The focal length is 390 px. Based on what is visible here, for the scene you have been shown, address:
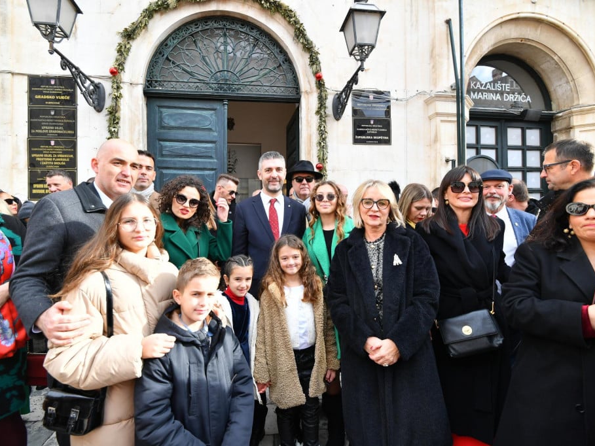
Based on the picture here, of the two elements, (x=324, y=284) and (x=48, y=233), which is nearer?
(x=48, y=233)

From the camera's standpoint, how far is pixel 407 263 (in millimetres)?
2471

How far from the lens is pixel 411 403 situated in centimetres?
233

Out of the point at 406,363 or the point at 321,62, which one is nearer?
the point at 406,363

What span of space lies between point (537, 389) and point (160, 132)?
21.3 ft

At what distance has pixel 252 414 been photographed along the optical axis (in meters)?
2.15

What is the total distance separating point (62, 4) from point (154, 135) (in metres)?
2.26

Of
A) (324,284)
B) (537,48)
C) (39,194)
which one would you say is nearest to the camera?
(324,284)

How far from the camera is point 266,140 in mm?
11555

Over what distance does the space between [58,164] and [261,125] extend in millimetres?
6212

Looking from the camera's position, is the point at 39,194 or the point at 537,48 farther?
the point at 537,48

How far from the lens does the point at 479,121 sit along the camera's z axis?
8.13 m

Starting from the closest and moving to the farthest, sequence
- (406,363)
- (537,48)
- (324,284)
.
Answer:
(406,363) < (324,284) < (537,48)

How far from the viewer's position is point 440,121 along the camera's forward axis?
699cm

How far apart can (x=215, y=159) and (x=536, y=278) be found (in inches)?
229

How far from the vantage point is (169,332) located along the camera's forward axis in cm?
199

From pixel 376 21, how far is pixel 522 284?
4678 millimetres

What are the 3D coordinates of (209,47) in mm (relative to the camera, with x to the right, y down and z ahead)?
(-1538, -3054, 6845)

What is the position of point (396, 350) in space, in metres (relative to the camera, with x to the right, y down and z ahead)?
(0.58, 0.75, 2.31)

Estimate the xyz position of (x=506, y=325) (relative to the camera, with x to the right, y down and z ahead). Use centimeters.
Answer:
(133, 65, 253)

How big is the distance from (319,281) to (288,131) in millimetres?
6117

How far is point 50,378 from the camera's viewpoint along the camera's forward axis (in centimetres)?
199

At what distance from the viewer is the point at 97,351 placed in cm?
178
